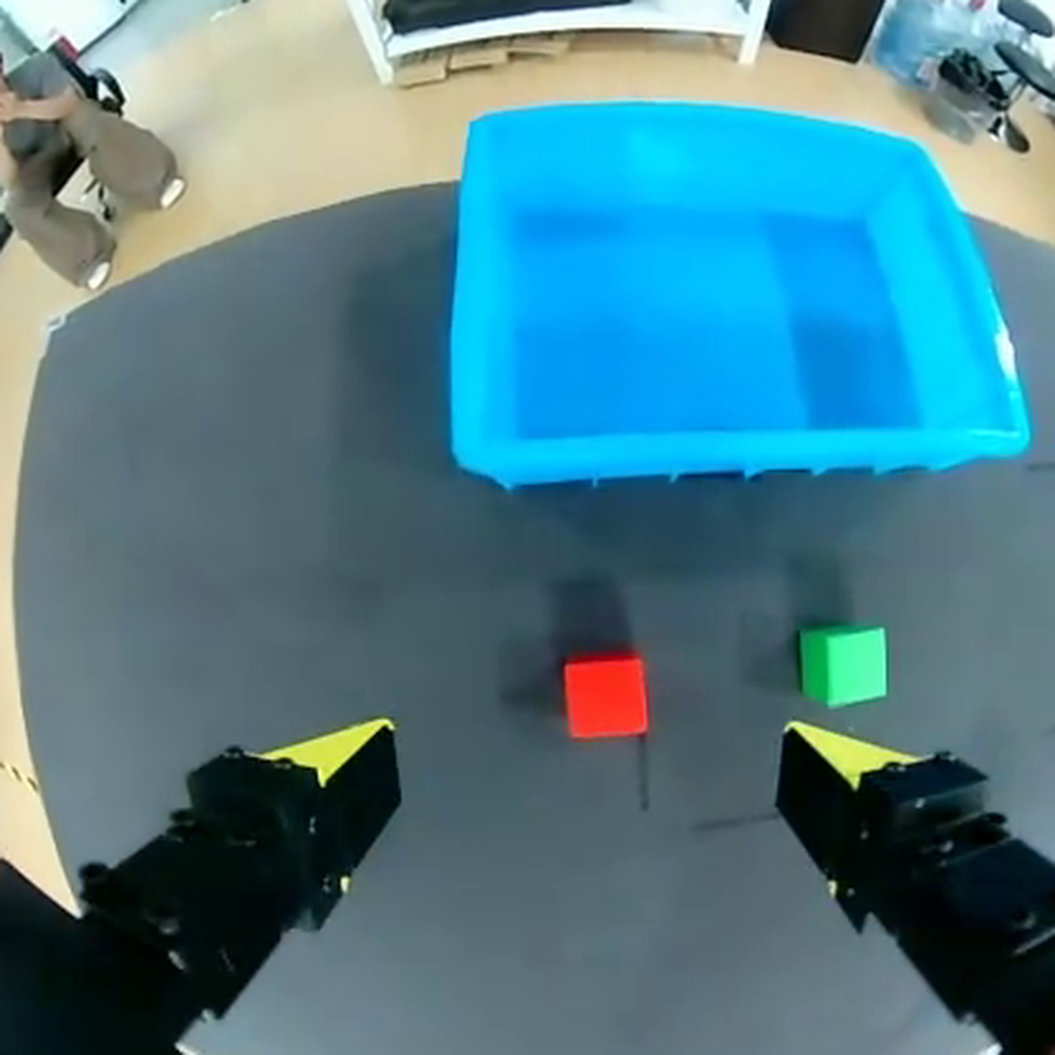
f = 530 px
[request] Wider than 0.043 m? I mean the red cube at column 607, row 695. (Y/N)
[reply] N
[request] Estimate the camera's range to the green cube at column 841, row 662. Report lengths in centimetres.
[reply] Around 19 cm.
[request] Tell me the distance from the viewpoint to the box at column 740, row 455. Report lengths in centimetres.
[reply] Estimated at 17 cm.
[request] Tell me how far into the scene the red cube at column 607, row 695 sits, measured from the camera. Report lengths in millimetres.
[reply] Estimated at 195 mm.
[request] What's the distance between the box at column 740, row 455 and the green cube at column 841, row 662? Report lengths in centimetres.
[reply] Estimated: 10 cm.
